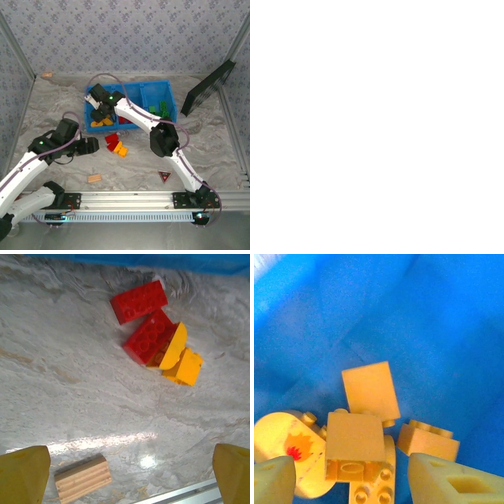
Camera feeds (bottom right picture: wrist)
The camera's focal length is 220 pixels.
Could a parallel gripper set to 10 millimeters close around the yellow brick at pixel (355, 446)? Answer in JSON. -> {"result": false}
